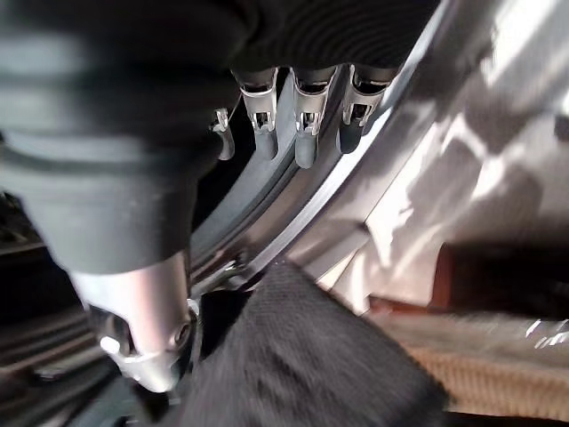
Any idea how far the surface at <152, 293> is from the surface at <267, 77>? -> I'd say 109mm.
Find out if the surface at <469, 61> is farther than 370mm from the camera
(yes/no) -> No.
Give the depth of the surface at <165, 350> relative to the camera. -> The surface at <165, 350> sits about 89mm away.
